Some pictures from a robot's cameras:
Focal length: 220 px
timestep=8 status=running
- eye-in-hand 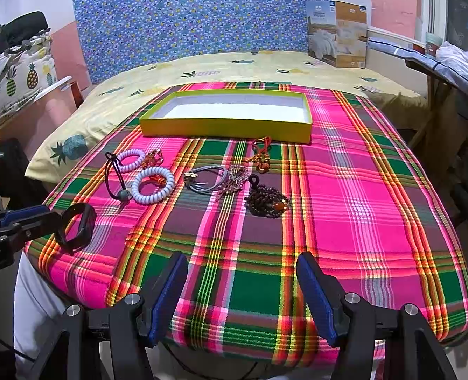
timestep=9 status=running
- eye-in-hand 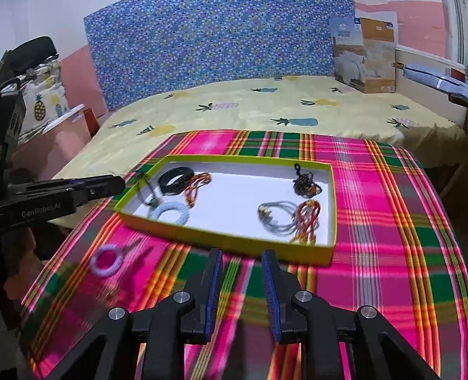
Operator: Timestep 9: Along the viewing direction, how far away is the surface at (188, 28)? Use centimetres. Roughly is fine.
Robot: 110 cm or so.
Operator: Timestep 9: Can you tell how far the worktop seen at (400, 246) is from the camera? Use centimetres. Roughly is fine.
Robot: Depth: 19 cm.
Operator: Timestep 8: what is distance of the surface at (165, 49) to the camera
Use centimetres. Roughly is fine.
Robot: The camera is 125 cm from the surface at (165, 49).
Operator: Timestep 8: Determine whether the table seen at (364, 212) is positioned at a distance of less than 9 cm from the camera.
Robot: No
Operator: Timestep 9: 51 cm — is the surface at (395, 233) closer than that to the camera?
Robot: Yes
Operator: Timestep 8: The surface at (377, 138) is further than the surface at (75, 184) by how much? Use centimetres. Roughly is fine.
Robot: Something like 5 cm.
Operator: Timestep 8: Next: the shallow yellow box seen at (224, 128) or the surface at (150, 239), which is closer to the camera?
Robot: The surface at (150, 239) is closest.
